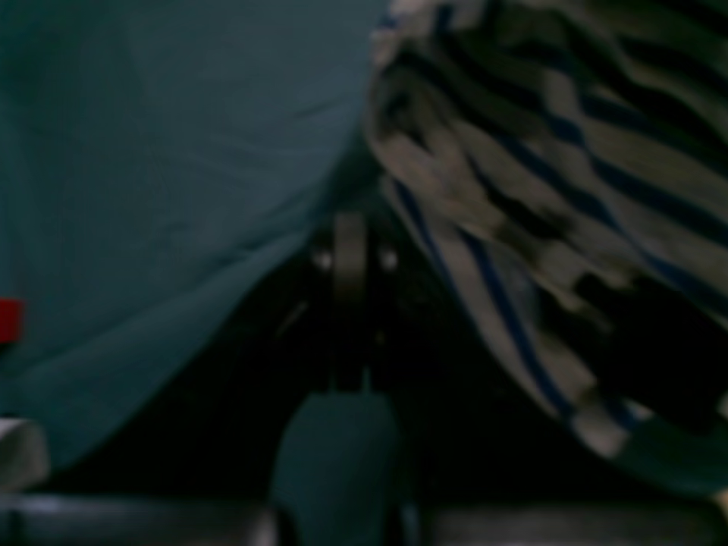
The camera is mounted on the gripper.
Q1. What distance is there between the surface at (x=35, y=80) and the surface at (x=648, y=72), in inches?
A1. ~14.8 inches.

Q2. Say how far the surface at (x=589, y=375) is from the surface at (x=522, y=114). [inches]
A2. ~4.2 inches.

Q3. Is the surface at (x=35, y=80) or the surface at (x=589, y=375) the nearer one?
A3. The surface at (x=589, y=375).

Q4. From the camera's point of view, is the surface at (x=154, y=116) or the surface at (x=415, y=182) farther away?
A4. The surface at (x=154, y=116).

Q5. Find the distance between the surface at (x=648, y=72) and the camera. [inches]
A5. ~5.9 inches.

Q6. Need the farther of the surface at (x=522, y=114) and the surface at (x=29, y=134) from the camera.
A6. The surface at (x=29, y=134).

